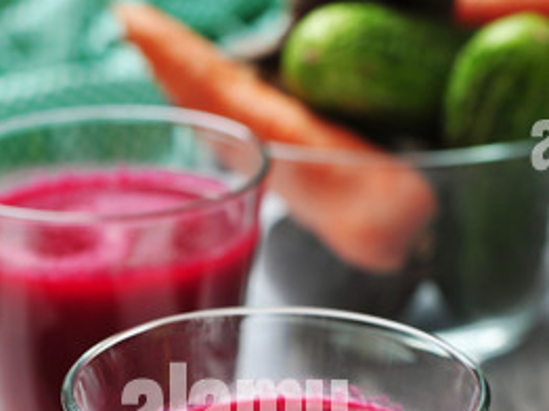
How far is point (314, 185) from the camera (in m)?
0.695
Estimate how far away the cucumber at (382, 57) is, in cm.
69.6
